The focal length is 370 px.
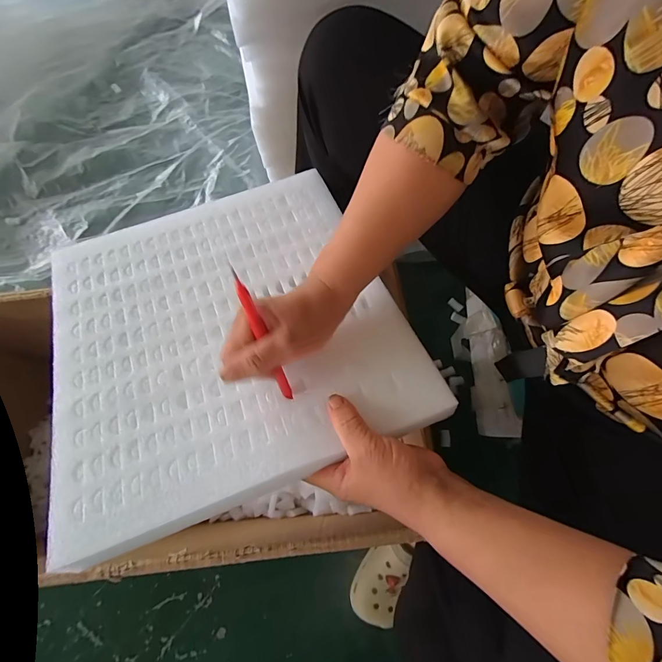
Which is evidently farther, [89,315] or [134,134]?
[134,134]

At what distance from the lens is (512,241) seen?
0.360m

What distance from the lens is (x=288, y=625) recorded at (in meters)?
0.612

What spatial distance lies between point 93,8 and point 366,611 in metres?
1.606

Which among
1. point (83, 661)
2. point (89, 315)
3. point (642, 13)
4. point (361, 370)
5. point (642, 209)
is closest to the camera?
point (642, 13)

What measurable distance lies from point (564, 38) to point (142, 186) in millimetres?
935

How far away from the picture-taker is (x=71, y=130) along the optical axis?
964mm

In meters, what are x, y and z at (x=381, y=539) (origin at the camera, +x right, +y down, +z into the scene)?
(0.048, 0.200, 0.354)

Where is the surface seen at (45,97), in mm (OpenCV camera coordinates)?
(-733, -600, 951)

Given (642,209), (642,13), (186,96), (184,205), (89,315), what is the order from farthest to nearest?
(186,96) > (184,205) > (89,315) > (642,209) > (642,13)

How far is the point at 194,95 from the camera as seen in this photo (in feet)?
3.247

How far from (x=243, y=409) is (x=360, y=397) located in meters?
0.104

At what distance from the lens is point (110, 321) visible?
15.29 inches

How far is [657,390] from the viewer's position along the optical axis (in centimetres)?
20.5

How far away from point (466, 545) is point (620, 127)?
10.05 inches

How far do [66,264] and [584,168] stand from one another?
1.639 feet

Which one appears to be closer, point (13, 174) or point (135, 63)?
point (13, 174)

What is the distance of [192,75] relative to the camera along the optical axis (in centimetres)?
103.4

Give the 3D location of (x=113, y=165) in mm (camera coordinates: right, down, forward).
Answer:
(-545, -415, 928)

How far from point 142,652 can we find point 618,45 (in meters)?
0.896

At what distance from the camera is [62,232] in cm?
86.1

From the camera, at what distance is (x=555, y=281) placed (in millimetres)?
243

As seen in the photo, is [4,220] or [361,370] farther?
[4,220]
